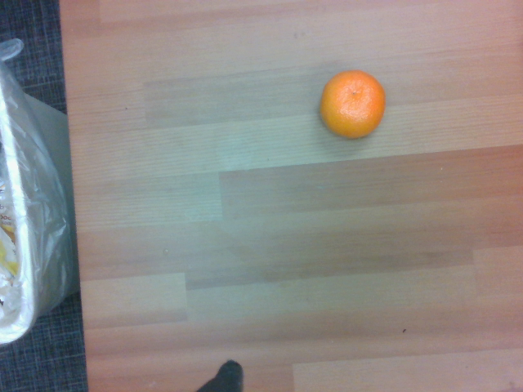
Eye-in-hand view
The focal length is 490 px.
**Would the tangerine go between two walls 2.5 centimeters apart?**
No.

